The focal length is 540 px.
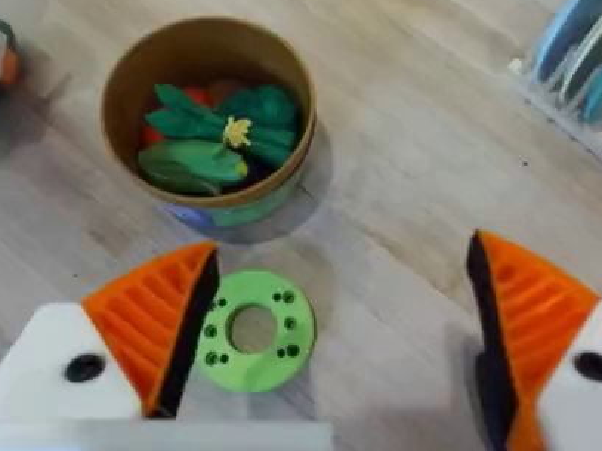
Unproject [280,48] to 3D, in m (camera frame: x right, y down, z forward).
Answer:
(-0.014, -0.123, 0.376)

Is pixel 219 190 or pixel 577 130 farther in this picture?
pixel 577 130

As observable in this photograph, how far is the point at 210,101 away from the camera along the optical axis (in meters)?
0.422

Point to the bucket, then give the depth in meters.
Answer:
(119, 92), 0.375 meters

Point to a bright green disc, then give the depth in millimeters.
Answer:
(247, 329), 403 millimeters

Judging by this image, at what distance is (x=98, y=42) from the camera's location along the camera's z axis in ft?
1.617

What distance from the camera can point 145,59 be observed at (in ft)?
1.256

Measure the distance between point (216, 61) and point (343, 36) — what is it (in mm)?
134

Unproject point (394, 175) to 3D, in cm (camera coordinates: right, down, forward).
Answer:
(7.7, -4.2, 44.4)

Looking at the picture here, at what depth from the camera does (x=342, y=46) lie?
0.484m

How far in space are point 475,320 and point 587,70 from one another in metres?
0.202

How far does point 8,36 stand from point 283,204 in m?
0.279

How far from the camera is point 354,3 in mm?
498

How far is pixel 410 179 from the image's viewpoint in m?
0.443

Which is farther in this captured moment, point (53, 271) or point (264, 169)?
point (53, 271)

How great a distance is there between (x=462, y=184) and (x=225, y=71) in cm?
21.0

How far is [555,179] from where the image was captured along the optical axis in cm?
43.9

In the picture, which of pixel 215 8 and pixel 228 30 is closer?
pixel 228 30

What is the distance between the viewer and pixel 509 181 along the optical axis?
44.0cm
